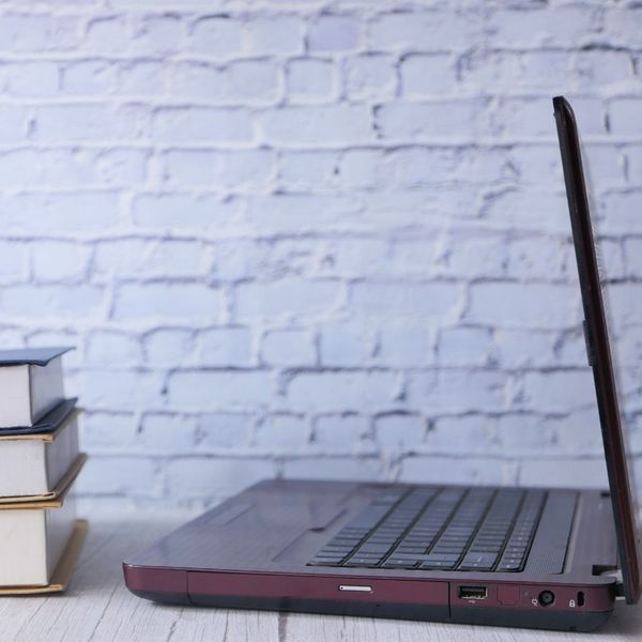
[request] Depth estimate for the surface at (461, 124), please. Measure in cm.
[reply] I'd estimate 111.2 cm.
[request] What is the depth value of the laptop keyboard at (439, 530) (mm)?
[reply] I'd estimate 876 mm.
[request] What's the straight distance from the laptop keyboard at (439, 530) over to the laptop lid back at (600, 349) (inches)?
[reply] The distance is about 7.5 in.
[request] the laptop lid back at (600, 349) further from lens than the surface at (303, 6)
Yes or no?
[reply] no
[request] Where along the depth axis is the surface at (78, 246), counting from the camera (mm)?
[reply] I'd say 1129 mm.
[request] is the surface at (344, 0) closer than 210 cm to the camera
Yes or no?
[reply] yes
